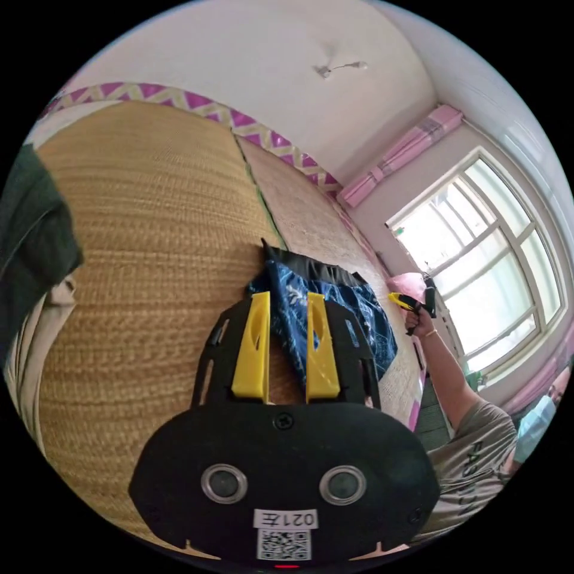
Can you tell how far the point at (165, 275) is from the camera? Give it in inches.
6.7 in or so.
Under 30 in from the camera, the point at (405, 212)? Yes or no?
No
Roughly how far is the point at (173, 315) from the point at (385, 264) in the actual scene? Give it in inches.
Roughly 67.9 in.
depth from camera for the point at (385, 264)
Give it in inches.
It's 58.5 in away.
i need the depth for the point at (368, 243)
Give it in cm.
Roughly 155.3 cm.
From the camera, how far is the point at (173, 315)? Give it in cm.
It's about 15.6 cm away.
